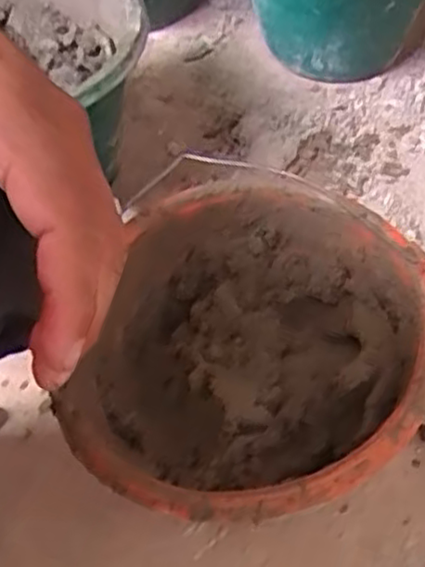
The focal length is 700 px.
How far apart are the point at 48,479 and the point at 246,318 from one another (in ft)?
0.680

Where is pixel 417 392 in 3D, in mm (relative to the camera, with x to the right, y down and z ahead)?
(118, 63, 387)

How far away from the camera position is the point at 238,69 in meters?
0.851

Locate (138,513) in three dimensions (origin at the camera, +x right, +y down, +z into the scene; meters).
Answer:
(-0.056, 0.178, 0.535)

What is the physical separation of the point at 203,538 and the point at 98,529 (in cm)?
7.8

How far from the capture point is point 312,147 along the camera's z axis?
0.761 meters

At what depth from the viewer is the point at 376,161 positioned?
0.744 metres

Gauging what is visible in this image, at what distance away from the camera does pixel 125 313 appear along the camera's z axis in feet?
1.741

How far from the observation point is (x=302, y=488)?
36.4cm

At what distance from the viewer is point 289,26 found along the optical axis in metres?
0.771

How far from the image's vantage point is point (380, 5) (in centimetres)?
71.2

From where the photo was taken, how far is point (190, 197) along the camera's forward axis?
509 mm

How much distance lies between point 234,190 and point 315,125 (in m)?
0.302

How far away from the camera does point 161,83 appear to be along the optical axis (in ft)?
2.781

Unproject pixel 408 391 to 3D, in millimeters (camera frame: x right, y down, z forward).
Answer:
(114, 62, 389)
